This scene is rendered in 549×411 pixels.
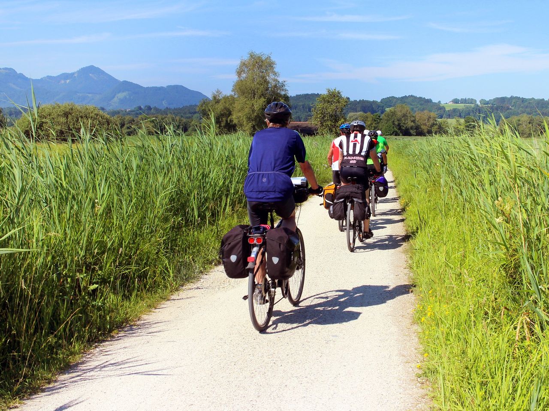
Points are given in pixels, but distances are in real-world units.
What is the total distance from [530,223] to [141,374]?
3.28 meters

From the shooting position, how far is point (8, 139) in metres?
4.93

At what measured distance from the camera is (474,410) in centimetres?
269

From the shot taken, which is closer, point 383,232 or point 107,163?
point 107,163

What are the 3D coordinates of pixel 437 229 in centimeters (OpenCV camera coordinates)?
(227, 34, 677)

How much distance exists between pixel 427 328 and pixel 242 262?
67.2 inches

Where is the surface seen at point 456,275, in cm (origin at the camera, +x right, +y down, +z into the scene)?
(177, 69, 473)

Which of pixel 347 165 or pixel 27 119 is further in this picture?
pixel 347 165

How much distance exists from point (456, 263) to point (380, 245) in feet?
11.0

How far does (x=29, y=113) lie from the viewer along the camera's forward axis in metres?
4.98

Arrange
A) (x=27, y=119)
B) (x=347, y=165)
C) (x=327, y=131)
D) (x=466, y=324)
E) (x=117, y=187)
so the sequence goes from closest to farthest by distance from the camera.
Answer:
(x=466, y=324)
(x=27, y=119)
(x=117, y=187)
(x=347, y=165)
(x=327, y=131)

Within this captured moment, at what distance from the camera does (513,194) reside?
13.5 ft

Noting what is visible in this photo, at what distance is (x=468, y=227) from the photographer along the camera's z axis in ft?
18.0

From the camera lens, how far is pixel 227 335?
451 centimetres

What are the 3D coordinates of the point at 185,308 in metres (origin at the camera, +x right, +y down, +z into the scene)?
(-0.98, 1.13, 5.34)

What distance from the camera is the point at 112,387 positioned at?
3.49 metres

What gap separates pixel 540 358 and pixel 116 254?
415 cm

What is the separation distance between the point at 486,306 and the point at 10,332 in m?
3.78

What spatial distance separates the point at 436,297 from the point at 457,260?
657mm

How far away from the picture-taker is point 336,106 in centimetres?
5109

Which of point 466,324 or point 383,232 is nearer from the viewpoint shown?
point 466,324

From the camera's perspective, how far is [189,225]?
7719mm

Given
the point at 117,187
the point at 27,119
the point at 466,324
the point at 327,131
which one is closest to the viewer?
the point at 466,324
